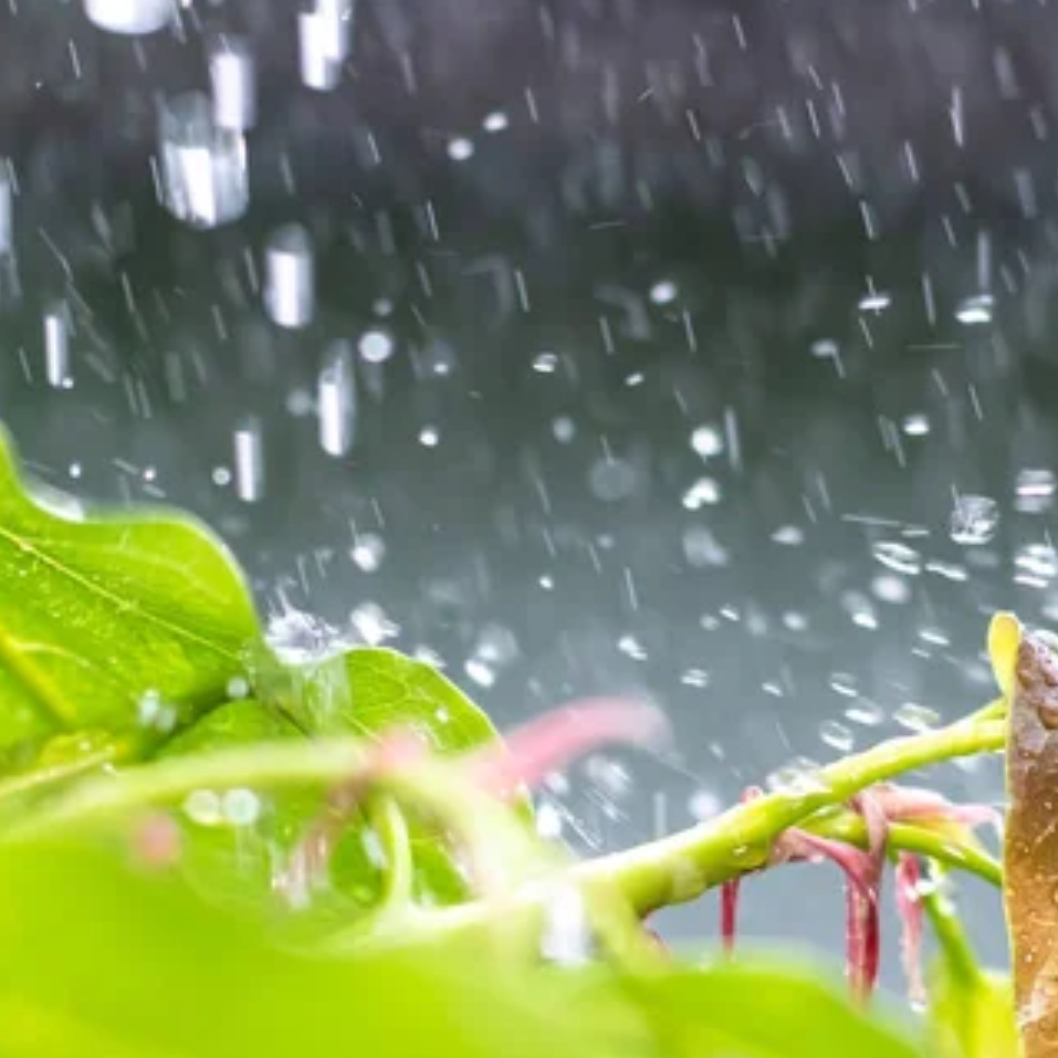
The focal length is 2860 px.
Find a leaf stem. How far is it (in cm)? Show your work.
Location: (781, 814)
Edges: (585, 877), (1003, 714)
Size in the image = √((1003 - 585)² + (877 - 714)²) = 449 px
Actual size ≈ 4.9 cm
Distance from the camera = focal length · actual size / size in the image = 2860 · 4.9 / 449 = 31.2 cm
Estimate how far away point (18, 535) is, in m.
0.34
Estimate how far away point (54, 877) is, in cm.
18.4
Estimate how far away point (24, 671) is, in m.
0.34
